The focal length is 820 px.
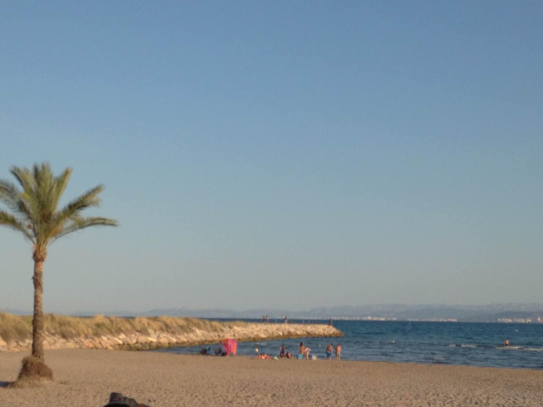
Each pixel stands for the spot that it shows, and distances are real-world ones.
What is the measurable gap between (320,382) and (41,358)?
30.8 ft

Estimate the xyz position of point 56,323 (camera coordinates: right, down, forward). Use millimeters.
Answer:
(-15543, 8725, 58744)

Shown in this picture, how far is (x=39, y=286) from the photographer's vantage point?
949 inches

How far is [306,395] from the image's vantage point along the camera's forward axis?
23.2 metres

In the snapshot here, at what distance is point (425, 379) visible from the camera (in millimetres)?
30649

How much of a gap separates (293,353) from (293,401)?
36.7 meters

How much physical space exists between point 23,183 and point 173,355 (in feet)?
67.7

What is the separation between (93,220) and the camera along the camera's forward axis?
24202 millimetres

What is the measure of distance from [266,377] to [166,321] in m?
49.5

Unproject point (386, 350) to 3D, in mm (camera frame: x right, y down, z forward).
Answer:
(8954, 11488, 62964)

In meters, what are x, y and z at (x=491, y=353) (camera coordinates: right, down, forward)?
(16.07, 10.97, 58.94)

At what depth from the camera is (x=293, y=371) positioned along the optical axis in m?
32.5

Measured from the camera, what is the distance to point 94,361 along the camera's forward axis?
35881 millimetres

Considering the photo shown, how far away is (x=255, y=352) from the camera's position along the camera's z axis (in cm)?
5964

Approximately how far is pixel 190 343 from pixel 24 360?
46.3 meters

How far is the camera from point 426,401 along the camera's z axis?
888 inches

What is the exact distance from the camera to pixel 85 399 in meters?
20.9
